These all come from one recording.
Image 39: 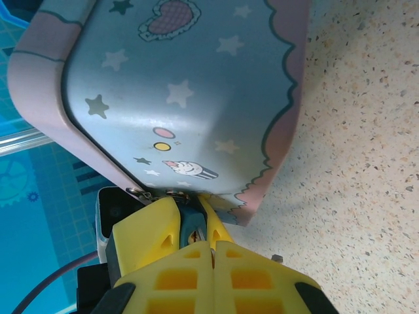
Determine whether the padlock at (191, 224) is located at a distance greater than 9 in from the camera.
no
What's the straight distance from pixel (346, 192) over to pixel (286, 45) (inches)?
roughly 6 in
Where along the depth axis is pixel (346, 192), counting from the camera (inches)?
roughly 7 in
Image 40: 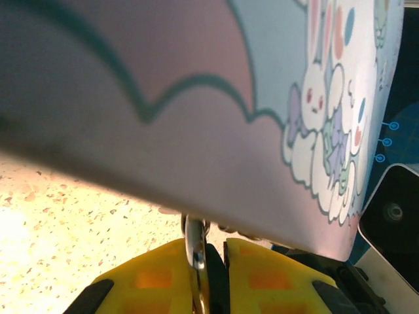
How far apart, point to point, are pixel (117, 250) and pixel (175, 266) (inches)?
roughly 4 in
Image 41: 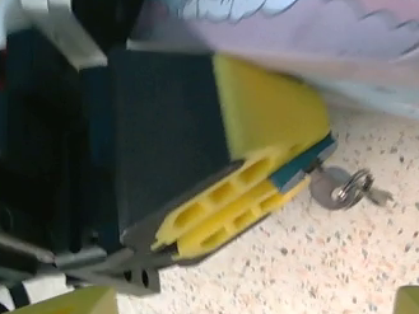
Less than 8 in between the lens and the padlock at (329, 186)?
yes
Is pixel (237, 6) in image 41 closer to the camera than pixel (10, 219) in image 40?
no
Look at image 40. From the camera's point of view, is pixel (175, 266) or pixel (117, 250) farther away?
pixel (117, 250)
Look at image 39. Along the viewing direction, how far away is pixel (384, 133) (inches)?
roughly 6 in
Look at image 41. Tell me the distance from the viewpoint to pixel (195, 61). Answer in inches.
roughly 6 in
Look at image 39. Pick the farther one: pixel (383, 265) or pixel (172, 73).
pixel (383, 265)
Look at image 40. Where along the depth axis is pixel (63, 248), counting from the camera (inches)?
roughly 5 in
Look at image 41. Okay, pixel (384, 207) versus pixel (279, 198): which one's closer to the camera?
pixel (279, 198)
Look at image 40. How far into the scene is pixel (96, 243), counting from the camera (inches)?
roughly 6 in
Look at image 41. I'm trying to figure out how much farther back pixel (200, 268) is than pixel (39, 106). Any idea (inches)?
roughly 5 in
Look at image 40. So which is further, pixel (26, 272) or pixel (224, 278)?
pixel (26, 272)
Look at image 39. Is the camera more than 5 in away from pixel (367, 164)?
yes
